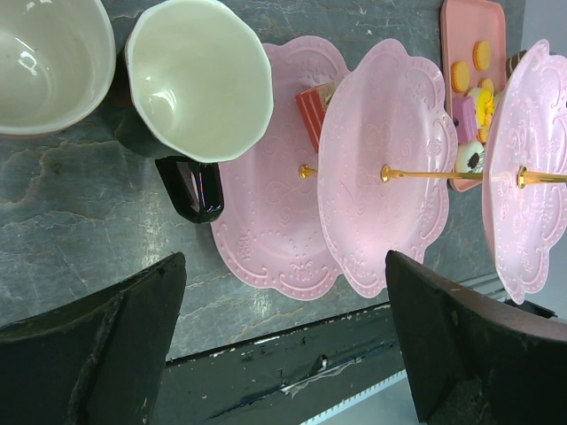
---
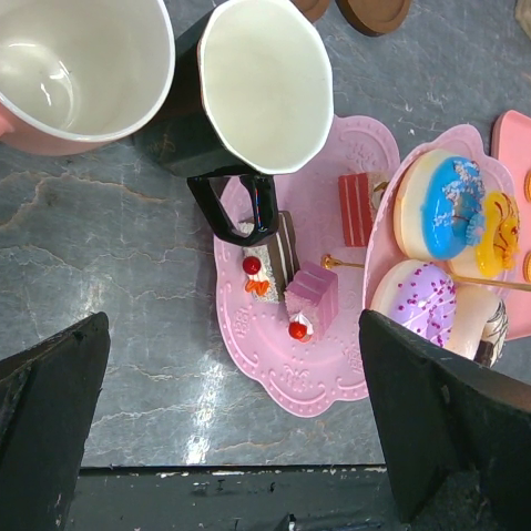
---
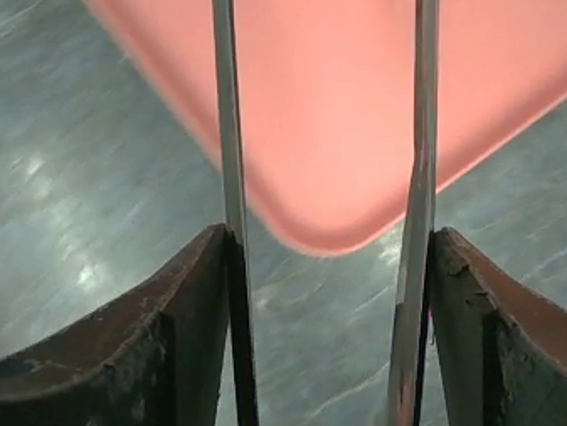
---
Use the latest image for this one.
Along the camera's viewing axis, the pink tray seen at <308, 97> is three hundred nine millimetres out.
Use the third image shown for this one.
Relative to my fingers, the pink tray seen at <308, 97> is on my left.
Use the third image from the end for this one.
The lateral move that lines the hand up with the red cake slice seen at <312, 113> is twenty-six millimetres to the right.
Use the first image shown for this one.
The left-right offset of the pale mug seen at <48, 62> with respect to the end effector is one hundred fifty millimetres to the left.
